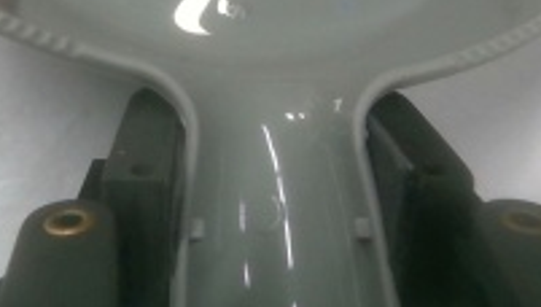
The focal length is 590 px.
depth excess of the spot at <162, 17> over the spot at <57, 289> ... 6.4 cm.
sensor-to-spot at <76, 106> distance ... 12.5 cm.
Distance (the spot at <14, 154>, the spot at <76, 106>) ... 1.7 cm.
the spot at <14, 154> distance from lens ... 11.8 cm.
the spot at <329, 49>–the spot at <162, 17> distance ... 3.7 cm.
